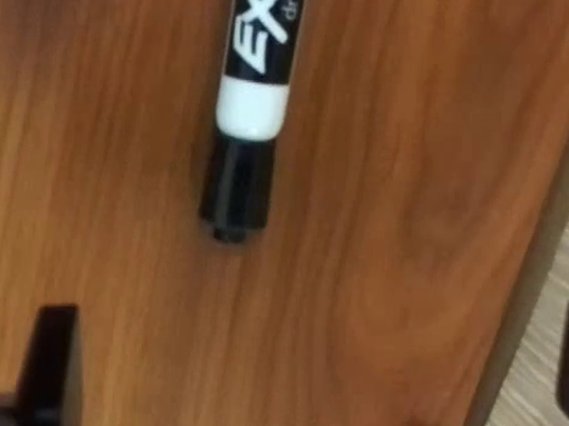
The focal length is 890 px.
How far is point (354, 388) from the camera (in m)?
0.257
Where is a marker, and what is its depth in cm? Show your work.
Location: (238, 136)
Endpoints: (233, 8), (302, 20)
Span in pixels = sqrt((302 - 233)^2 + (20 - 8)^2) = 70 px
Physical span: about 1.6 cm
Depth = focal length * physical span / span in pixels = 890 * 1.6 / 70 = 20.3 cm
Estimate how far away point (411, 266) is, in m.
0.245
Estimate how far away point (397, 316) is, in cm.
25.0
